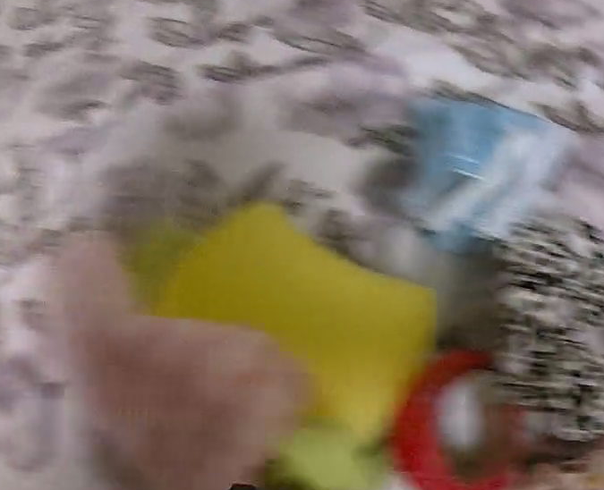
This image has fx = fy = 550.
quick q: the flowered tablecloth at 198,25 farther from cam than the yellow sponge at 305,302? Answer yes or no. yes
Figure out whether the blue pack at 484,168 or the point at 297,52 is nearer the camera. the blue pack at 484,168
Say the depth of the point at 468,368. around 182 millimeters
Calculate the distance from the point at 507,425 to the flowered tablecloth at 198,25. around 330 millimeters
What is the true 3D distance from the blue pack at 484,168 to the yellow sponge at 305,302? around 83 millimeters
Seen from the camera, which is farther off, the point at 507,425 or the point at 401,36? the point at 401,36
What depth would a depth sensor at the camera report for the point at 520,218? around 206 millimeters
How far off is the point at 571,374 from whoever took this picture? around 164 millimeters
